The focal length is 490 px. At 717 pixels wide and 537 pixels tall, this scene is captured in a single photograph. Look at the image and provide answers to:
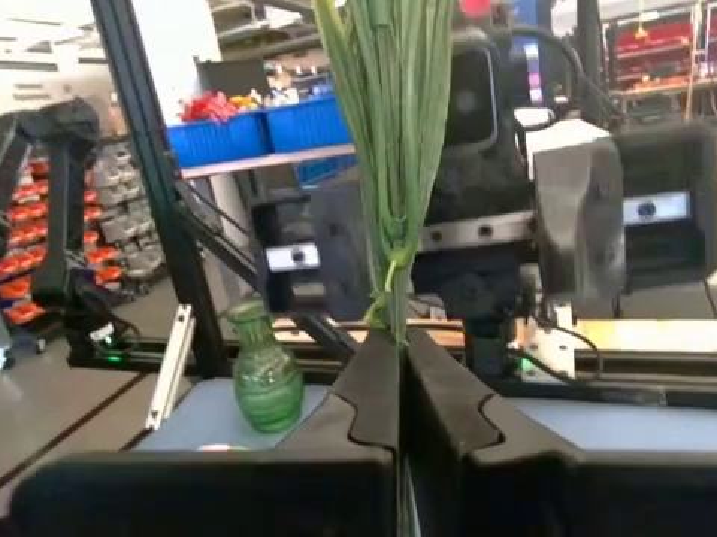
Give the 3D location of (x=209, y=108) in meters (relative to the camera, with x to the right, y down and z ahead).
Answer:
(-0.689, -0.744, 2.223)

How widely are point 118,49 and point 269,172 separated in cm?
260.5

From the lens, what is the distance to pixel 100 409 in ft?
7.347

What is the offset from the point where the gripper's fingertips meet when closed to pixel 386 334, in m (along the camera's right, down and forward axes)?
(-0.003, -0.005, -0.008)

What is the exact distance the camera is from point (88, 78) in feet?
14.182

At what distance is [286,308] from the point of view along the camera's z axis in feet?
0.701

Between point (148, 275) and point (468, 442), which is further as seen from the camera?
point (148, 275)

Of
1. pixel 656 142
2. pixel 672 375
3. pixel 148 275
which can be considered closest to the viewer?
pixel 656 142

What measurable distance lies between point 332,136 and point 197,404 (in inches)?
66.49

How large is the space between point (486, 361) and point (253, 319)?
245mm

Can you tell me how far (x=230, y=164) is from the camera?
7.431ft

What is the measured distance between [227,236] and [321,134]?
63.60 inches

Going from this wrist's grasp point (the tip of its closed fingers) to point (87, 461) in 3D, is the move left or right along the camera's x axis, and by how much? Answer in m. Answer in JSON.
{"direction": "left", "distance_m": 0.029}

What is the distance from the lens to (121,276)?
145.11 inches

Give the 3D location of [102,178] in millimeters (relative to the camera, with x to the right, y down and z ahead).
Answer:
(-1974, -696, 3671)

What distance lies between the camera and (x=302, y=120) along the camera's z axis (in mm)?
2103

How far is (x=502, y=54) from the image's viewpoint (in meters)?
0.192

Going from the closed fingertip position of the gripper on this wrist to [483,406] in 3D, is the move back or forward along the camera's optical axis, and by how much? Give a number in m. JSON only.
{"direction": "back", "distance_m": 0.040}

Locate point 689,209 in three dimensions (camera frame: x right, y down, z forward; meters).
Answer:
(0.121, -0.022, 0.176)

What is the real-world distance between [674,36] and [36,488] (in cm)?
403.0

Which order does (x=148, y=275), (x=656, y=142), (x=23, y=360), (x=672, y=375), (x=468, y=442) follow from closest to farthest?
(x=468, y=442), (x=656, y=142), (x=672, y=375), (x=23, y=360), (x=148, y=275)

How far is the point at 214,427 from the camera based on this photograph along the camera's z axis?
1.745ft

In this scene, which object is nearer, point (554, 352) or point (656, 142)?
point (656, 142)

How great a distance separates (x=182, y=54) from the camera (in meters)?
3.730

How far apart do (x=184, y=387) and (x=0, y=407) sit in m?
2.413

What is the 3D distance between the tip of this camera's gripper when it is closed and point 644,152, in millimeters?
127

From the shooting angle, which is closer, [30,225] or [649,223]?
[649,223]
